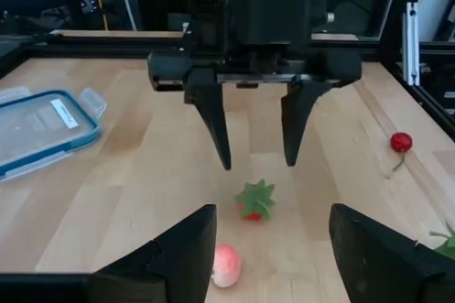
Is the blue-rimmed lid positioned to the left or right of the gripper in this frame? left
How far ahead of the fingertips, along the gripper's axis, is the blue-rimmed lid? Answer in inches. 10.6 in
